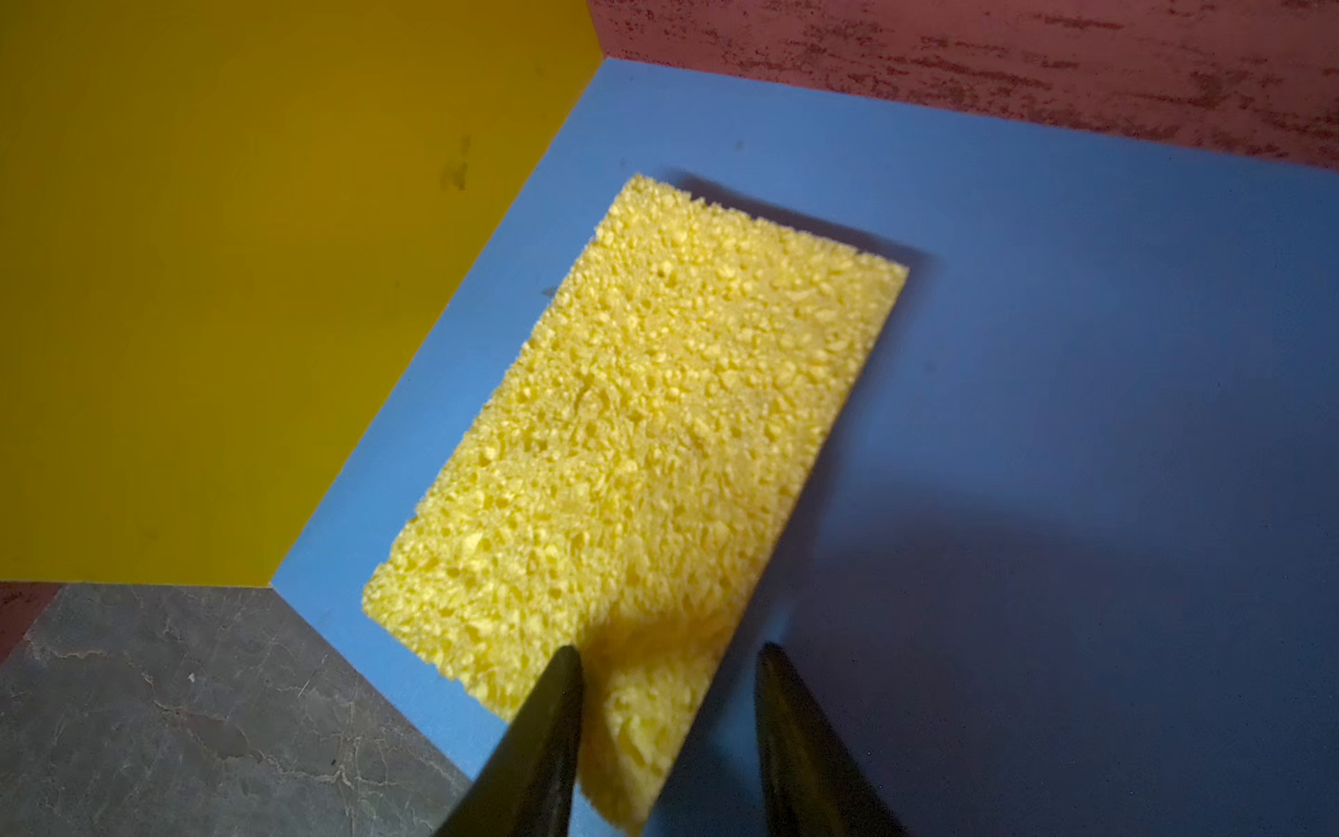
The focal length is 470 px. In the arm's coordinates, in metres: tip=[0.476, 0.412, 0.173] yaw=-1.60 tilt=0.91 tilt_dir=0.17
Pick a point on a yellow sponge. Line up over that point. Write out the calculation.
Yellow sponge: pixel (653, 434)
Going straight down, the gripper lands at: (655, 675)
Error right in the picture: about 0.002 m
Error up in the picture: about 0.045 m
Picture right, in the arm's axes = (cos(yaw), sin(yaw)) = (cos(-1.60), sin(-1.60)) = (-0.029, -1.000)
Picture up, in the arm's axes = (-sin(yaw), cos(yaw)) = (1.000, -0.029)
Move = error right * picture right + error up * picture up = 0.002 * (-0.029, -1.000) + 0.045 * (1.000, -0.029) = (0.045, -0.003) m
New position = tip + move = (0.476, 0.412) + (0.045, -0.003) = (0.521, 0.409) m
Distance to move = sqrt(0.045^2 + (-0.003)^2) = 0.045 m
Already lined up (within 0.02 m)? 0.045 >= 0.02, so no
